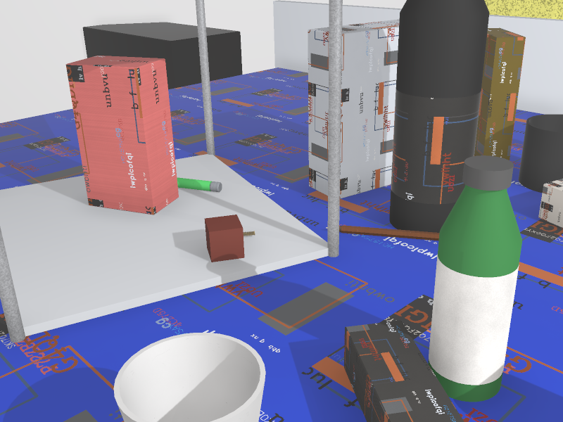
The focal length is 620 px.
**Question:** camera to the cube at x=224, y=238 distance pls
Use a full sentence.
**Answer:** The cube at x=224, y=238 sits 61.0 cm from the camera.

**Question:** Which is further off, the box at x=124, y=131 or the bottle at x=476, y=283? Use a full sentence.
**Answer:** When the box at x=124, y=131 and the bottle at x=476, y=283 are compared by camera distance, the farther is the box.

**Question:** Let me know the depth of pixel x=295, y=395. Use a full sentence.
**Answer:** Measured from the camera, pixel x=295, y=395 is 44.6 cm away.

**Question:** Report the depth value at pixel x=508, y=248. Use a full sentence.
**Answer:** Seen from the camera, pixel x=508, y=248 lies at a depth of 39.0 cm.

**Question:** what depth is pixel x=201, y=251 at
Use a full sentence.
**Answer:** In camera coordinates, pixel x=201, y=251 has a depth of 64.0 cm.

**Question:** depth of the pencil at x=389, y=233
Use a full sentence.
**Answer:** Relative to the camera, the pencil at x=389, y=233 sits at a depth of 67.6 cm.

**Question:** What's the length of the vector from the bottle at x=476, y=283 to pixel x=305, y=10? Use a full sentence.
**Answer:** Pixel x=305, y=10 lies at a distance from the bottle at x=476, y=283 of about 121.1 cm.

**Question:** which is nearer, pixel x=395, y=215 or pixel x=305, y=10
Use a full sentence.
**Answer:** Depth-wise, of pixel x=395, y=215 and pixel x=305, y=10, the nearer is pixel x=395, y=215.

